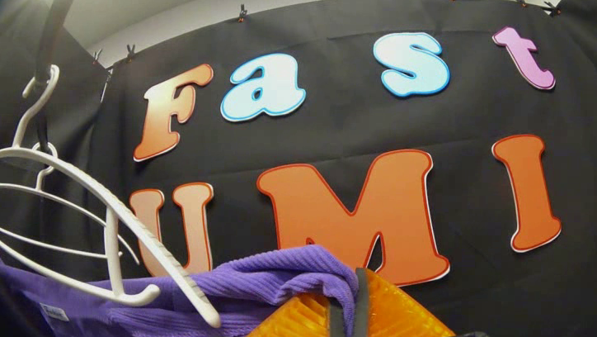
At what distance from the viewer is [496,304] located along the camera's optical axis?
1.150 ft

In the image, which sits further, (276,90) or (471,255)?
(276,90)

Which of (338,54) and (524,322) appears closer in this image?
(524,322)

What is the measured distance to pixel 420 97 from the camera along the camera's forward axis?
22.09 inches

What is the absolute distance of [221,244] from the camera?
0.57m

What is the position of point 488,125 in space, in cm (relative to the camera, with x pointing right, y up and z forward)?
(43.0, 10.8, 48.7)

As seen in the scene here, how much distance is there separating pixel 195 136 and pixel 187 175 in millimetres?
125

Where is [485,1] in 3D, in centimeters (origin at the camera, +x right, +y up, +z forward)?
(67.9, 73.3, 63.0)

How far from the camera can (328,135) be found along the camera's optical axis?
1.949ft

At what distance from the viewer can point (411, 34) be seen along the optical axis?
63.3 centimetres

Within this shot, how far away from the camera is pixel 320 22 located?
73.8 centimetres

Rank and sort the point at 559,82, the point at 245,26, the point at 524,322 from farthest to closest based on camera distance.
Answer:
the point at 245,26 → the point at 559,82 → the point at 524,322

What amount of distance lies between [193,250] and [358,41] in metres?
0.77

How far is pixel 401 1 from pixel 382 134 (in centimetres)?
61.2

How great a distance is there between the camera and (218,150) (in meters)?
0.66

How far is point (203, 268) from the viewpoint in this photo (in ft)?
1.84

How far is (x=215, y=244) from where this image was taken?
0.58m

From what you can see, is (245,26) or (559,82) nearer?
(559,82)

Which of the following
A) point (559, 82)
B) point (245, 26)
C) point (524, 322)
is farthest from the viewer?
point (245, 26)

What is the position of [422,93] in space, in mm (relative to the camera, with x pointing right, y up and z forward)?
(293, 204, 562)

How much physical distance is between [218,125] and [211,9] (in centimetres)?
145.5

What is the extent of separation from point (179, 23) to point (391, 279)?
6.859 ft

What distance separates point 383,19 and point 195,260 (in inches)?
36.82
